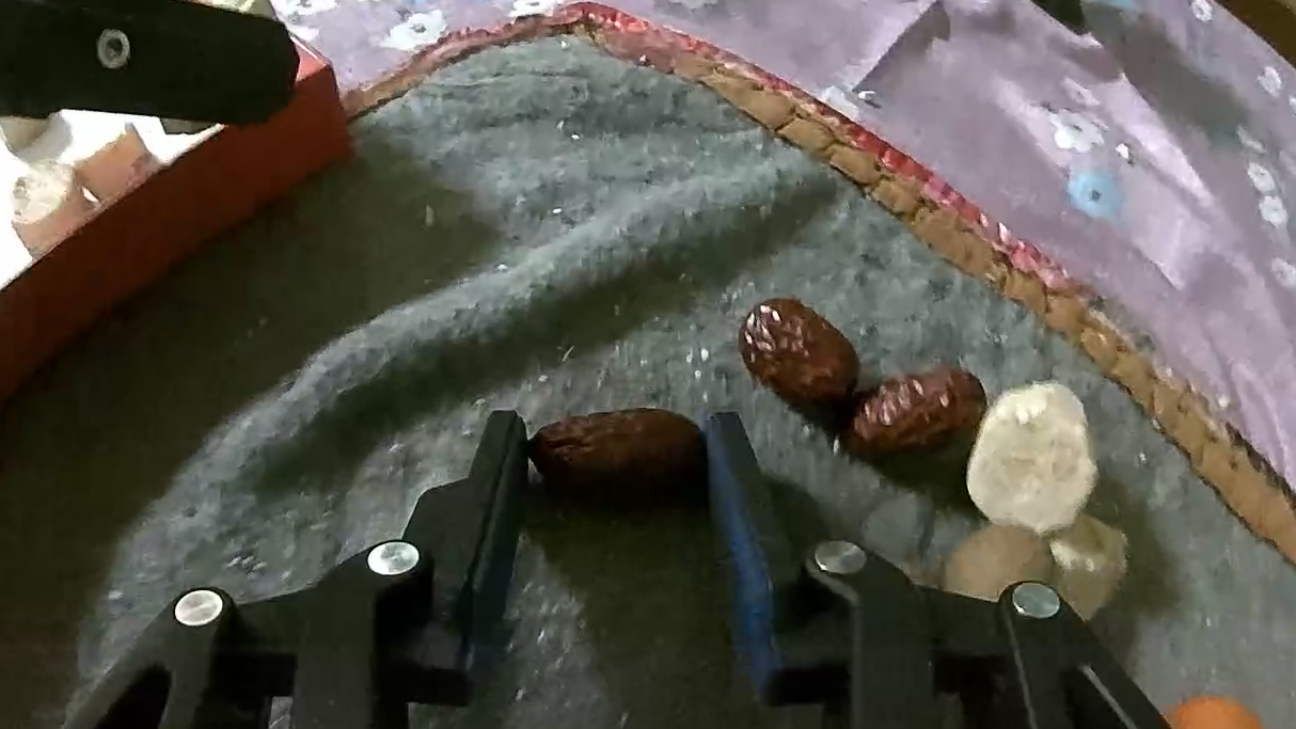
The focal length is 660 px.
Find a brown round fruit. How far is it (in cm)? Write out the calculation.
Location: (788, 345)
Edge pixels: (773, 390), (823, 318)
Size in the image = √((823 - 773)² + (390 - 318)²) = 88 px
True size ≈ 1.8 cm
Depth = focal length · true size / size in the image = 660 · 1.8 / 88 = 13.5 cm
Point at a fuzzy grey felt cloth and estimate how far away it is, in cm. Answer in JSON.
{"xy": [556, 228], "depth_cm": 16.2}
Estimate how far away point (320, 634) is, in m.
0.06
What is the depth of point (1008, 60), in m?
0.23
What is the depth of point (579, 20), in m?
0.22
